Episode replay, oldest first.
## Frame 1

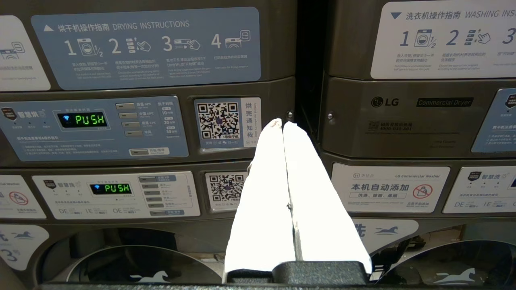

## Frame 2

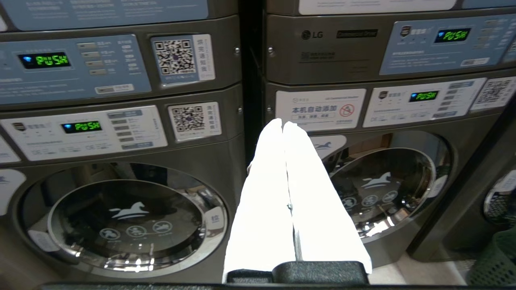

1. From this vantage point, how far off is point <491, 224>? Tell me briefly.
Roughly 106.8 cm from the viewpoint.
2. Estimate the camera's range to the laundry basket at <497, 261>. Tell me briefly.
Looks like 103.9 cm.
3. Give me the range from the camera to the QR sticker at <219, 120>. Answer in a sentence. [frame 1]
The depth is 41.3 cm.
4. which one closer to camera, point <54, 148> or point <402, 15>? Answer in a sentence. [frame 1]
That's point <402, 15>.
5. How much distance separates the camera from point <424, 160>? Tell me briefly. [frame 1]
Looks like 43.2 cm.
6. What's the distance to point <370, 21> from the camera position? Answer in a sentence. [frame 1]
The camera is 33.7 cm from point <370, 21>.
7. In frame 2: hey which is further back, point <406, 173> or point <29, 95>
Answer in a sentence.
Point <406, 173> is deeper.
